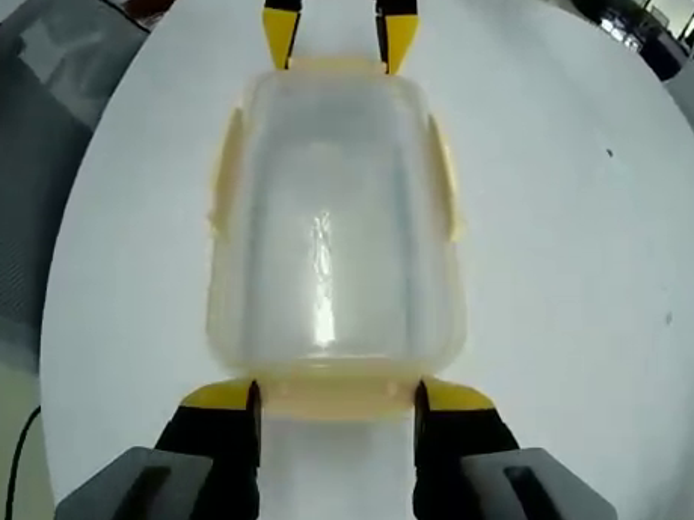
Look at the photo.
Q: Given pixel (x=144, y=208) and the end yellow latch at (x=331, y=397), return the one closer to the camera.
A: the end yellow latch at (x=331, y=397)
Q: Pixel (x=370, y=451) vs pixel (x=477, y=336): is the first one farther from the camera?
A: no
Q: I'm trying to figure out if pixel (x=376, y=514) or pixel (x=175, y=74) is closer to the camera. Which?
A: pixel (x=376, y=514)
